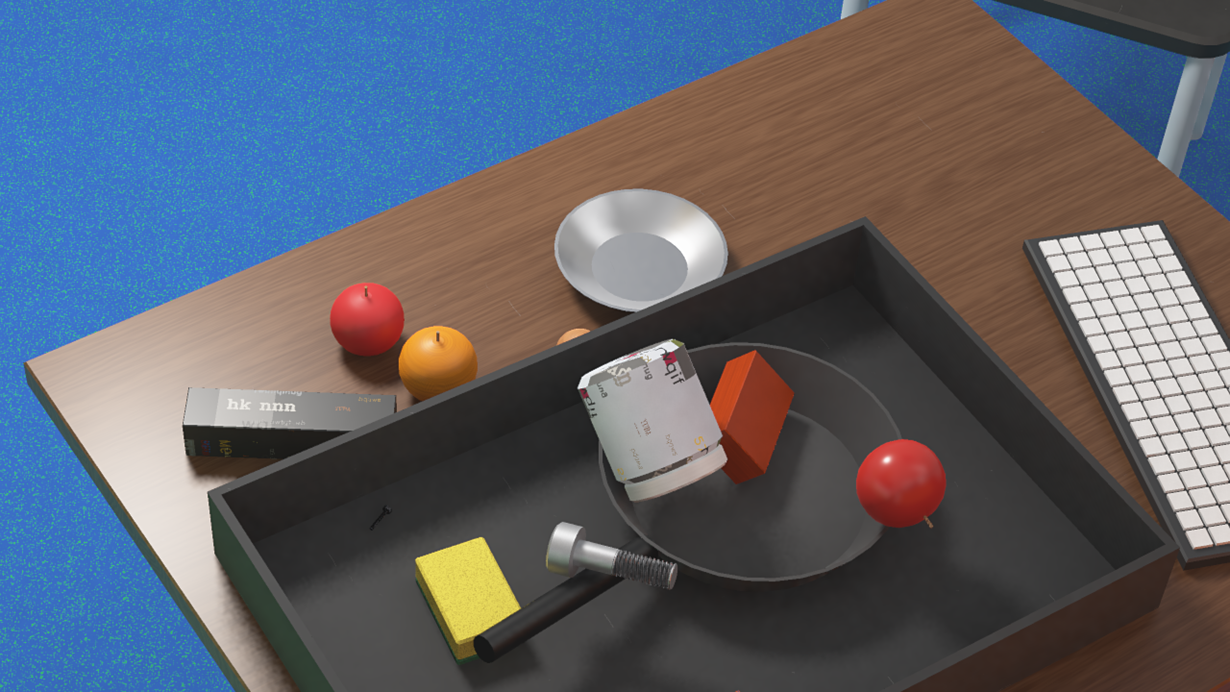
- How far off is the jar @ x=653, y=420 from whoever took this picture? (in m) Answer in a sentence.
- It's 1.80 metres away.
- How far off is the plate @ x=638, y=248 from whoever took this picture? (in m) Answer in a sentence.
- It's 2.08 metres away.
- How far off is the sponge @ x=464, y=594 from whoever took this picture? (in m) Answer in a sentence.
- It's 1.79 metres away.
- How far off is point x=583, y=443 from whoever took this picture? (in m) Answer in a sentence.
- It's 1.93 metres away.
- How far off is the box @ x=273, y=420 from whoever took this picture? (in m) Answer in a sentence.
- It's 1.88 metres away.
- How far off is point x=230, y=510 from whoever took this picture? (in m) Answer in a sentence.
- It's 1.77 metres away.
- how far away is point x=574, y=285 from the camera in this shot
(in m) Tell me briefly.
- About 2.02 metres from the camera.
